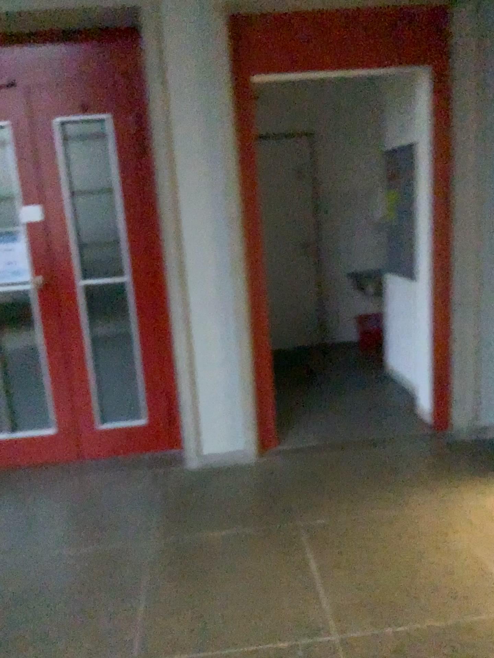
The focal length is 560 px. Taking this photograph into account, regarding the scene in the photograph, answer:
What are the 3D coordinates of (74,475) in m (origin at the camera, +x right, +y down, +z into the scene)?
(-0.98, 0.88, 3.18)

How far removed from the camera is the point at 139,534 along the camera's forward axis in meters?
2.52

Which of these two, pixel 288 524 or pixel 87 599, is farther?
pixel 288 524

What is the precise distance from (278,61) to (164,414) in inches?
80.9

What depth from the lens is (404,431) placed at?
11.2 feet

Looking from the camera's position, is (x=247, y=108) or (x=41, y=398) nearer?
(x=247, y=108)

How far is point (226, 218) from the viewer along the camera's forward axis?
2.94m

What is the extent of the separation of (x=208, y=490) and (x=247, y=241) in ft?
4.37

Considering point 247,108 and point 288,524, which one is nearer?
point 288,524

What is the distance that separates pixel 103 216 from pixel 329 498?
1932mm

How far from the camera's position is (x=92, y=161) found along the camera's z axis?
9.96ft

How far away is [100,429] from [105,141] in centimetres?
166

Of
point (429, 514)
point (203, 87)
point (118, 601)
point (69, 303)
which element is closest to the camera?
point (118, 601)

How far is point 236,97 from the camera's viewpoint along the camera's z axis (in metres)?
2.86

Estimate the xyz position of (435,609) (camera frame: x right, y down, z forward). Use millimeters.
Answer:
(660, 1005, 1941)

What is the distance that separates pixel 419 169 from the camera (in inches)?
140

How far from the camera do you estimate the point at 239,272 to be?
3.02 m

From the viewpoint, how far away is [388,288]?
14.4ft

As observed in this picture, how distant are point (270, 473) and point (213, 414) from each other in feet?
1.48

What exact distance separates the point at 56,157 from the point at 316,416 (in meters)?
2.28

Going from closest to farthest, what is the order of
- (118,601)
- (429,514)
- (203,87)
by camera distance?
(118,601) < (429,514) < (203,87)

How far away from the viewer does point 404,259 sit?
399 cm

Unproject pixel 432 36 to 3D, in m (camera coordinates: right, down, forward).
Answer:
(0.98, -1.50, 2.91)
